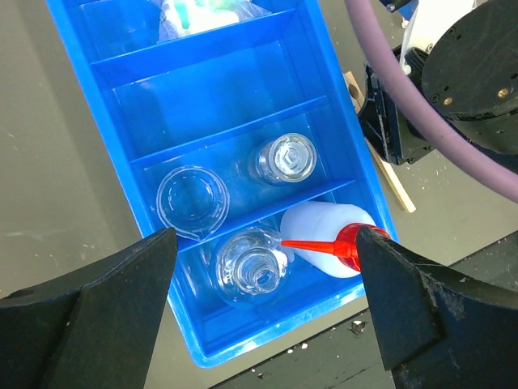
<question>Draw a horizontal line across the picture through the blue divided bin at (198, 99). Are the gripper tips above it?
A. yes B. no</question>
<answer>B</answer>
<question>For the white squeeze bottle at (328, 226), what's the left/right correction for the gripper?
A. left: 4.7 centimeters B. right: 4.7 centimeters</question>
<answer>B</answer>
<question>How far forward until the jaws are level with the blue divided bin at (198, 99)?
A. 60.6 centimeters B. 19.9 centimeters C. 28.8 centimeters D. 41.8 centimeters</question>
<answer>B</answer>
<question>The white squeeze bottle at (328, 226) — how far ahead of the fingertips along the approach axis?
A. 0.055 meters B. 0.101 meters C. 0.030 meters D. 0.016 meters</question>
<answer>A</answer>
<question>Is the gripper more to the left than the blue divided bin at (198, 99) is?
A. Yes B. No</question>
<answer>B</answer>
